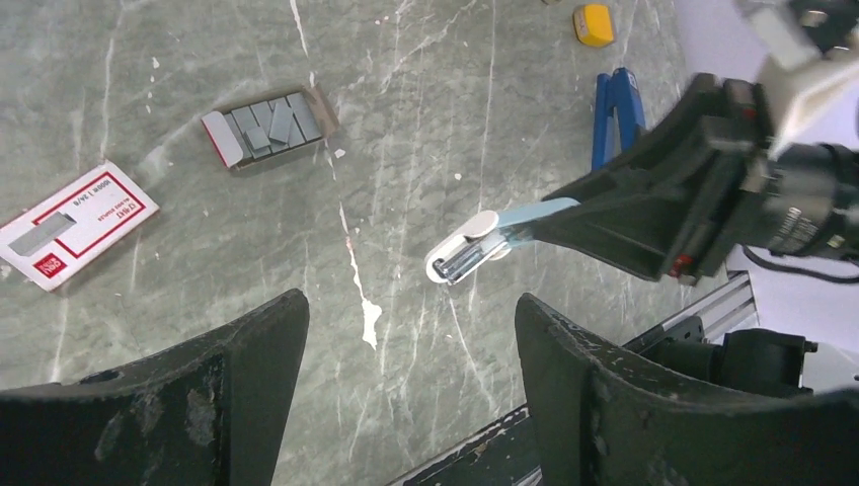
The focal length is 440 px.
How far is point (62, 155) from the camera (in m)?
0.243
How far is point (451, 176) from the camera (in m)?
0.392
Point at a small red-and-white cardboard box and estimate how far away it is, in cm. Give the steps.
Position in the image: (55, 238)
Edges: (52, 196), (97, 255)
Size in pixels = √((97 - 52)² + (255 - 196)²) = 74 px
Actual size ≈ 3.7 cm
Distance from the camera = focal length · actual size / size in pixels = 440 · 3.7 / 74 = 22.0 cm
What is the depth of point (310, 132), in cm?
31.7
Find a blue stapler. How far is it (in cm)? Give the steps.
Position in the image: (618, 98)
Edges: (595, 118), (644, 121)
Size in pixels = √((644 - 595)² + (121 - 118)²) = 49 px
Actual size ≈ 5.5 cm
Distance from the camera = focal length · actual size / size in pixels = 440 · 5.5 / 49 = 49.4 cm
